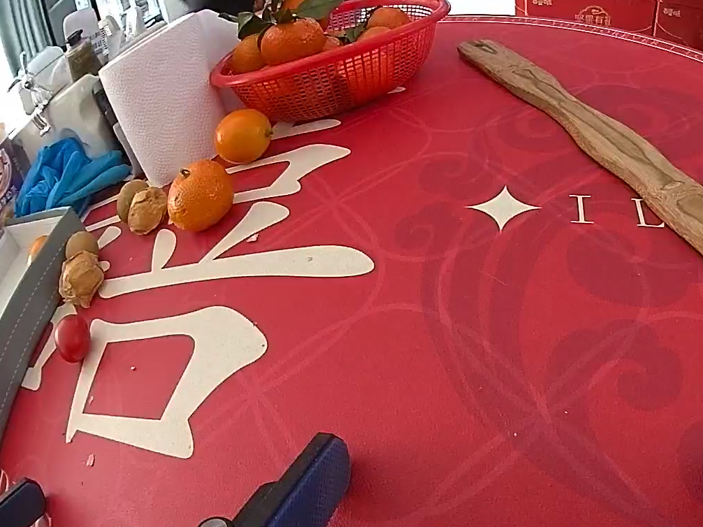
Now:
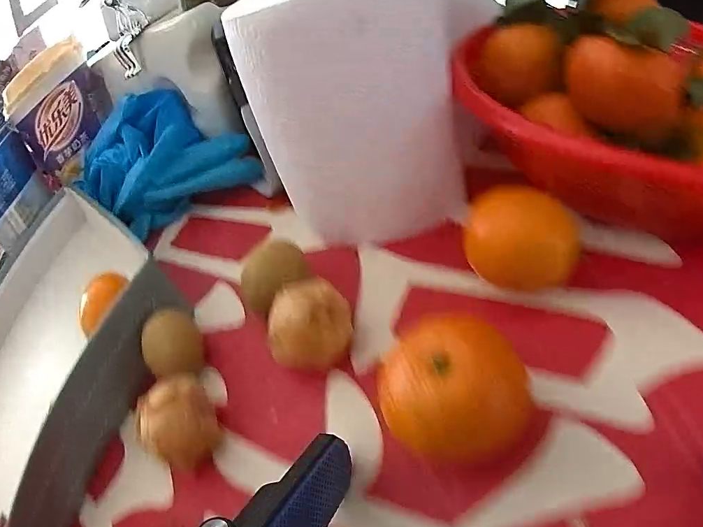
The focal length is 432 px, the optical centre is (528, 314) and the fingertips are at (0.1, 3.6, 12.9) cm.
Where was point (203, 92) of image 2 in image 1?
[91, 131]
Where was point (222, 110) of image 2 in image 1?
[103, 138]
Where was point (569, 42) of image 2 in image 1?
[262, 34]
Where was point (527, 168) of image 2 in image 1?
[253, 107]
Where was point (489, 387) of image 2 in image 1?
[204, 178]
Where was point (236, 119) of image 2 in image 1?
[112, 139]
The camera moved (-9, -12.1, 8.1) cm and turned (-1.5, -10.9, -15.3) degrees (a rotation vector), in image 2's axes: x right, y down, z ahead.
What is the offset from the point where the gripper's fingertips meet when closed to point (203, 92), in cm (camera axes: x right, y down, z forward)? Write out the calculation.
Same point in image 1: (91, 131)
Lens distortion: too large to triangulate
Depth by eye: about 15.4 cm
Right of the camera: about -16.9 cm
Down from the camera: about -11.6 cm
Offset = (right, down, depth) - fingertips = (-16.9, -11.6, 15.4) - (0.1, 3.6, 12.9) = (-17.0, -15.2, 2.5) cm
Between the fingers? no
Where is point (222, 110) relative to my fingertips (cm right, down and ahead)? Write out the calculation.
Same point in image 1: (103, 138)
Lens distortion: too large to triangulate
Depth by eye: about 16.5 cm
Right of the camera: about -16.0 cm
Down from the camera: about -10.7 cm
Offset = (right, down, depth) - fingertips = (-16.0, -10.7, 16.5) - (0.1, 3.6, 12.9) = (-16.1, -14.3, 3.6) cm
Between the fingers? no
